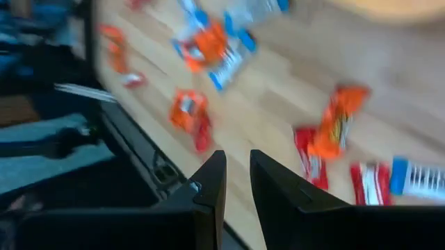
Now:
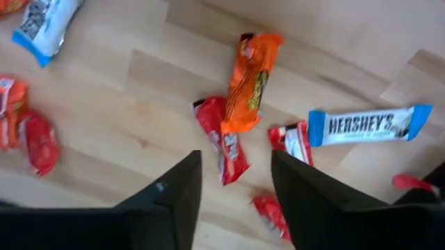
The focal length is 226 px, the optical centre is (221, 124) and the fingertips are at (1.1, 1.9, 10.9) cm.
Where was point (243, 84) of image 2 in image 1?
[330, 121]
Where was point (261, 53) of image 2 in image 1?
[345, 100]
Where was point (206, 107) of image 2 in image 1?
[301, 132]
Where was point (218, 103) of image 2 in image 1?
[310, 132]
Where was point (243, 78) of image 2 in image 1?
[331, 117]
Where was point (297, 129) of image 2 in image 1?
[375, 169]
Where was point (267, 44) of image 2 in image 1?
[351, 95]
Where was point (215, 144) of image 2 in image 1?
[302, 160]
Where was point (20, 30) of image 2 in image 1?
[213, 72]
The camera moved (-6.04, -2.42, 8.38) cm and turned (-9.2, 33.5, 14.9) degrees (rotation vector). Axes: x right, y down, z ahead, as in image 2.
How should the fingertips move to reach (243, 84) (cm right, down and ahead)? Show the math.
In image 1: (330, 121)
Lens distortion: small
Without the rotation = (330, 121) rotated by (9.2, -33.5, -14.9) degrees = (183, 76)
Parallax in x = 183 − 243 = -60 px
Pixels from centre = 183 − 221 = -38 px
Depth = (focal length × move right − pixels from centre × move ahead) / parallax = (226 × (-6.04) − (-38) × 8.38) / (-60) = (-1365.04 − (-318.44)) / (-60) = -1046.6 / (-60) = 17.4 cm
Right of the camera = (x − centre x) × depth / focal length = (243 − 221) × 17.4 / 226 = 1.7 cm
Down from the camera = (y − centre y) × depth / focal length = (84 − 124) × 17.4 / 226 = -3.1 cm
From the fingertips = (right, down, depth) − fingertips = (1.7, -3.1, 17.4) − (1.1, 1.9, 10.9) = (0.6, -5.0, 6.5) cm
Would the fingertips close on that exact spot? no
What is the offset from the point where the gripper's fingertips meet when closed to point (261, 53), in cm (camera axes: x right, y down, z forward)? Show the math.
In image 1: (345, 100)
Lens distortion: small
Without the rotation = (345, 100) rotated by (9.2, -33.5, -14.9) degrees = (191, 54)
Parallax in x = 191 − 261 = -70 px
Pixels from centre = 191 − 221 = -30 px
Depth = (focal length × move right − pixels from centre × move ahead) / parallax = (226 × (-6.04) − (-30) × 8.38) / (-70) = (-1365.04 − (-251.4)) / (-70) = -1113.64 / (-70) = 15.9 cm
Right of the camera = (x − centre x) × depth / focal length = (261 − 221) × 15.9 / 226 = 2.8 cm
Down from the camera = (y − centre y) × depth / focal length = (53 − 124) × 15.9 / 226 = -5.0 cm
From the fingertips = (right, down, depth) − fingertips = (2.8, -5.0, 15.9) − (1.1, 1.9, 10.9) = (1.7, -6.9, 5.0) cm
Would the fingertips close on that exact spot? no
